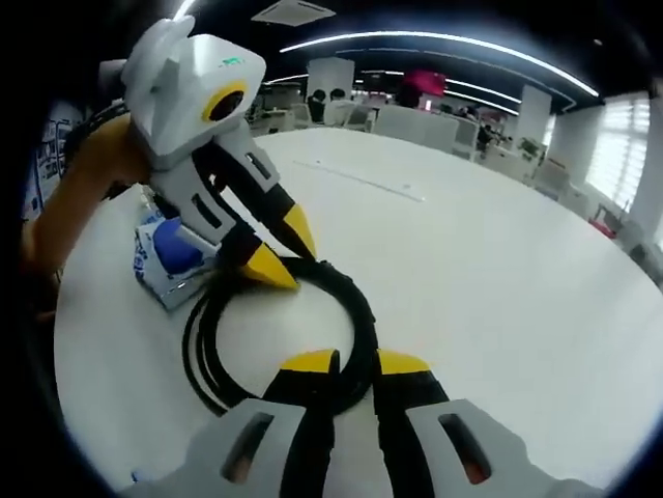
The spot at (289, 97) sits 408.3 cm from the camera.
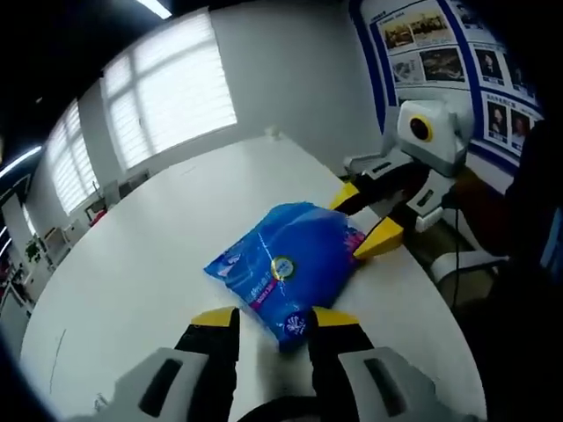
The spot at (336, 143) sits 189.6 cm from the camera.
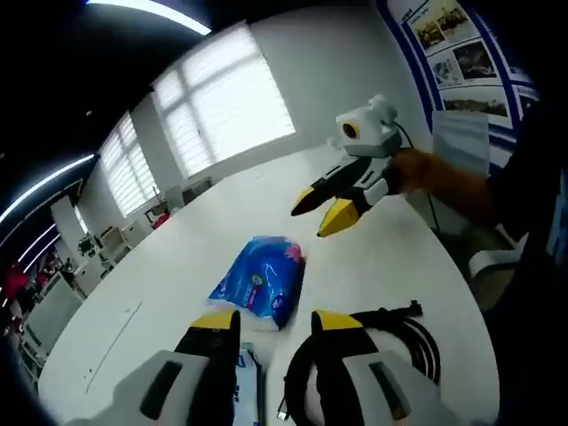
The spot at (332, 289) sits 21.3 cm from the camera.
